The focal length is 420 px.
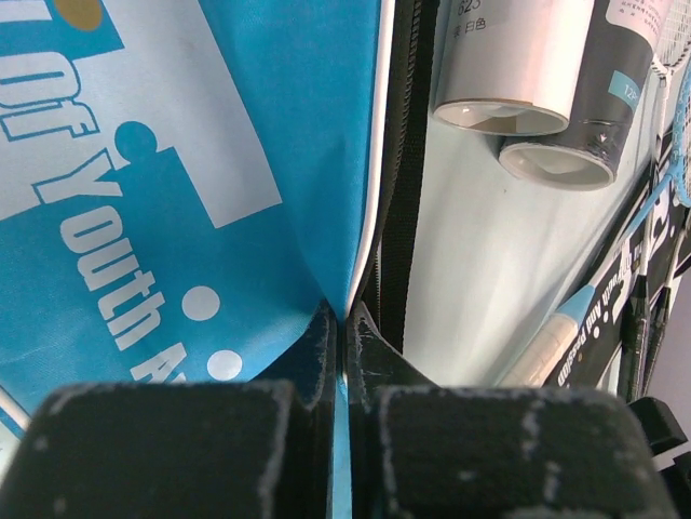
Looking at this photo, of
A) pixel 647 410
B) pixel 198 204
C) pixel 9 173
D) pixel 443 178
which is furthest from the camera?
pixel 443 178

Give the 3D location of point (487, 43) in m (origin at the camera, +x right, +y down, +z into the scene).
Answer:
(0.063, -0.100, 0.192)

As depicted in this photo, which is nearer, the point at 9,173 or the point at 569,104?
the point at 9,173

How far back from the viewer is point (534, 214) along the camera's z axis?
330 millimetres

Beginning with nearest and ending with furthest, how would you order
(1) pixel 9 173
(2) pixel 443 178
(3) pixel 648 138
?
1. (1) pixel 9 173
2. (2) pixel 443 178
3. (3) pixel 648 138

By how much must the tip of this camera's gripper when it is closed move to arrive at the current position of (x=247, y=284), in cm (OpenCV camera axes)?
(-3.4, -1.0, 0.2)

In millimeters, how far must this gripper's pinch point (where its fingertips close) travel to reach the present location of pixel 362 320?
27

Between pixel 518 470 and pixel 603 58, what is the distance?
277mm

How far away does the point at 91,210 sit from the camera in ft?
0.41

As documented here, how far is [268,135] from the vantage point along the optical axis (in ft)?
0.47

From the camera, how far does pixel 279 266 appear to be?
0.15m

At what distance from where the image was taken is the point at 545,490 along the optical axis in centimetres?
3.0

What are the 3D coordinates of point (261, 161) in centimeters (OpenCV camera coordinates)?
(-3.0, -3.5, 14.7)

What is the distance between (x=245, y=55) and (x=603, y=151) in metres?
0.20

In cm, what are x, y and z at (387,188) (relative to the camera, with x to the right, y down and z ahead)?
(1.2, -2.3, 13.0)

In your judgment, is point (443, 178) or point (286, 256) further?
point (443, 178)

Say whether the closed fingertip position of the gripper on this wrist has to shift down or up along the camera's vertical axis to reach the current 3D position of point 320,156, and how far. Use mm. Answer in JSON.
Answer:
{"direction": "up", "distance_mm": 52}

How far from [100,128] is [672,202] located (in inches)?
24.64

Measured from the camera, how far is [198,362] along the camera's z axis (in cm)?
15.0

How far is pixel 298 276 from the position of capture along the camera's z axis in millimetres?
153

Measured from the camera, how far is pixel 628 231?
40.9 cm

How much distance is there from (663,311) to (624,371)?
13.1cm

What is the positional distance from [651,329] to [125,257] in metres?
0.66

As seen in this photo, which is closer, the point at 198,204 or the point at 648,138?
the point at 198,204

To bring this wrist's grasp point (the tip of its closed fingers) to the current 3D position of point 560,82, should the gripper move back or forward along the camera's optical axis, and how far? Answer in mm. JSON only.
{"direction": "forward", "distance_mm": 42}

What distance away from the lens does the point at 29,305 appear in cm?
11.7

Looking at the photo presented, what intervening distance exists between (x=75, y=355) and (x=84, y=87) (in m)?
0.08
